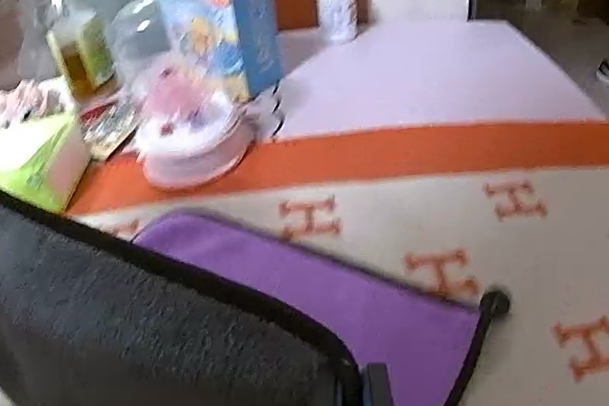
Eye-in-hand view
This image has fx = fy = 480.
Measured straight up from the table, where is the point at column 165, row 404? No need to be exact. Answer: Approx. 5 in.
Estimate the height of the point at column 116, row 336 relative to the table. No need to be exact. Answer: Approx. 6 in.
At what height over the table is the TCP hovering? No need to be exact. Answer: Approx. 6 in.
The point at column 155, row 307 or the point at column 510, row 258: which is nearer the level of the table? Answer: The point at column 510, row 258.
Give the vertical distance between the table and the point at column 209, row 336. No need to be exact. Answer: Approx. 6 in.
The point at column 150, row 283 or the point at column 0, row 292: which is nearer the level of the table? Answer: The point at column 0, row 292.
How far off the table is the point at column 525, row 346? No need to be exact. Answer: Approx. 0 in.
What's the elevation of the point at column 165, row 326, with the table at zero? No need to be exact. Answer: Approx. 6 in.
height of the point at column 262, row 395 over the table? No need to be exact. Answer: Approx. 6 in.
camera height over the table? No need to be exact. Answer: Approx. 11 in.
